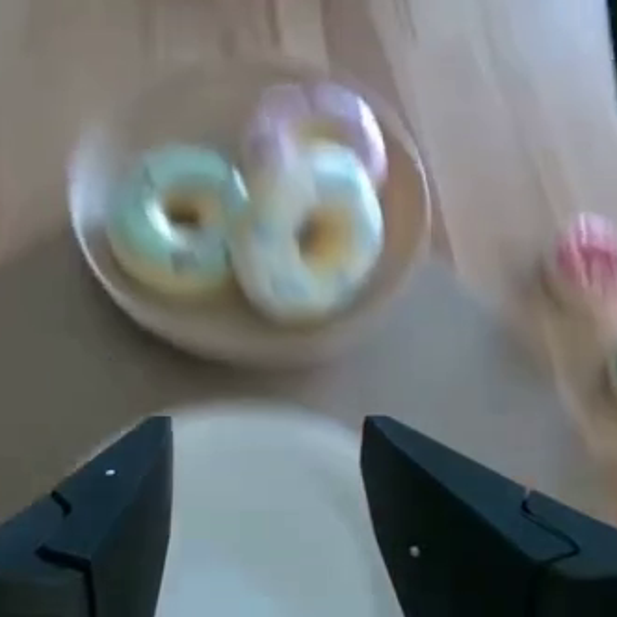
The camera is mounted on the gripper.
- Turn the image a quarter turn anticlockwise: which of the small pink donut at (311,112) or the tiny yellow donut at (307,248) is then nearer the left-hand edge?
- The small pink donut
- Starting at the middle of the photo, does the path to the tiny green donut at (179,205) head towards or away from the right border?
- Away from
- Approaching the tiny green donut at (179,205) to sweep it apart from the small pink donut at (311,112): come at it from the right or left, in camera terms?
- Right
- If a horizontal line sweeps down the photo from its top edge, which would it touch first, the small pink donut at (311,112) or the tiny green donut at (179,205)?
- The small pink donut
